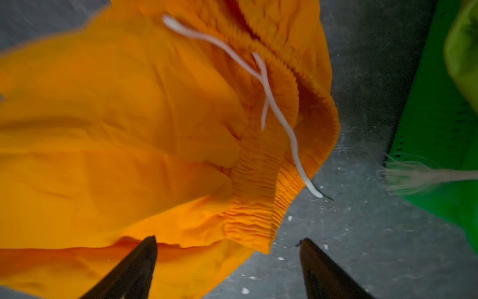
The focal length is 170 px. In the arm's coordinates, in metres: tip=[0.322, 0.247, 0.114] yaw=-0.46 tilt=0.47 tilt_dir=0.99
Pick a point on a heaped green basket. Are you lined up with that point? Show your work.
Heaped green basket: at (425, 138)
Going straight down, the gripper lands at: (223, 212)
Offset right in the image ~ 0.199 m
Offset up in the image ~ 0.060 m
Image right, in the arm's axes = (cos(yaw), sin(yaw)) = (cos(-0.46), sin(-0.46)) = (0.896, -0.444)
Image up, in the arm's axes = (-sin(yaw), cos(yaw)) = (0.444, 0.896)
Move = offset right * image right + offset up * image up = 0.199 * (0.896, -0.444) + 0.060 * (0.444, 0.896) = (0.205, -0.035) m
Target = tip + move = (0.322, 0.247) + (0.205, -0.035) = (0.527, 0.212) m
Length of the move = sqrt(0.205**2 + (-0.035)**2) = 0.208 m
Lined up (within 0.02 m)? 0.208 >= 0.02, so no
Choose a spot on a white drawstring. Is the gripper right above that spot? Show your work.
White drawstring: at (170, 21)
Going straight down, the gripper lands at: (223, 212)
Offset right in the image ~ -0.042 m
Offset up in the image ~ 0.145 m
Image right, in the arm's axes = (cos(yaw), sin(yaw)) = (cos(-0.46), sin(-0.46)) = (0.896, -0.444)
Image up, in the arm's axes = (-sin(yaw), cos(yaw)) = (0.444, 0.896)
Move = offset right * image right + offset up * image up = -0.042 * (0.896, -0.444) + 0.145 * (0.444, 0.896) = (0.027, 0.149) m
Target = tip + move = (0.322, 0.247) + (0.027, 0.149) = (0.349, 0.396) m
Length of the move = sqrt(0.027**2 + 0.149**2) = 0.151 m
Lined up (within 0.02 m)? 0.151 >= 0.02, so no
